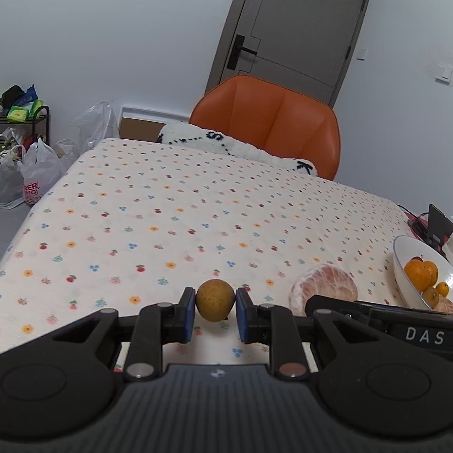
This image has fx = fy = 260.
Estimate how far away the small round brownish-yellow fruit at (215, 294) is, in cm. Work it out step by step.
True span ≈ 2.6 cm
Opposite edges: (215, 279), (215, 321)
Span in the image = 321 − 279 = 42 px
Depth = focal length × true span ÷ span in the image = 260 × 2.6 ÷ 42 = 16.1 cm
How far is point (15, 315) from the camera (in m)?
0.131
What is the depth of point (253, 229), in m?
0.293
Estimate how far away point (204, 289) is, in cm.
15.3
